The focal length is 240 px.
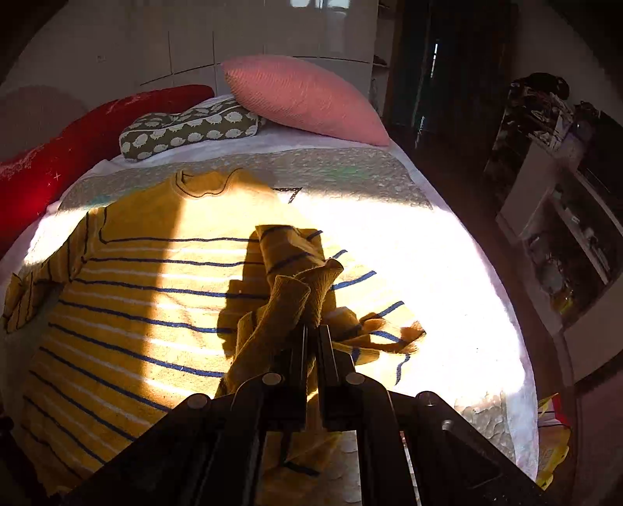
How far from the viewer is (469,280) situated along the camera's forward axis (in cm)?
24.7

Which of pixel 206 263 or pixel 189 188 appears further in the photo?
pixel 189 188

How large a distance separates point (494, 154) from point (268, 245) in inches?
84.72

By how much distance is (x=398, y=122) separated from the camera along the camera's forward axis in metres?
2.398

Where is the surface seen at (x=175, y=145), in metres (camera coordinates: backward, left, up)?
(-0.492, 0.341, 0.318)

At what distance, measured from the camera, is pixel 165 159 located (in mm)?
457

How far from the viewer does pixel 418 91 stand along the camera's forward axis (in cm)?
202.1

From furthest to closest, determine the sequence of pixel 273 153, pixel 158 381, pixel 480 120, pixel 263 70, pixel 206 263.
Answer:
pixel 480 120 → pixel 273 153 → pixel 263 70 → pixel 206 263 → pixel 158 381

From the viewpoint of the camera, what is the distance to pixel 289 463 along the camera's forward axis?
0.132 meters

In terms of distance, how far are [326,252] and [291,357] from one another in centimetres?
18.0

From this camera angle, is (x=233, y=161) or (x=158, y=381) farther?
(x=233, y=161)

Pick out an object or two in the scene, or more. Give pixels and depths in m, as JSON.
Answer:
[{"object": "pillows", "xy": [300, 97], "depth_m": 0.387}]

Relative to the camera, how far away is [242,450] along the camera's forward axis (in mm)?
45

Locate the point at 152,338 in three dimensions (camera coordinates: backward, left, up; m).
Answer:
(-0.186, 0.146, -0.066)

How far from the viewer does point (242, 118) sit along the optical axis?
0.499 m

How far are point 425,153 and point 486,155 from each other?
0.616m

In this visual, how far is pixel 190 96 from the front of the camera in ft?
2.773

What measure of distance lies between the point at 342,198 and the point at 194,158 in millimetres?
354
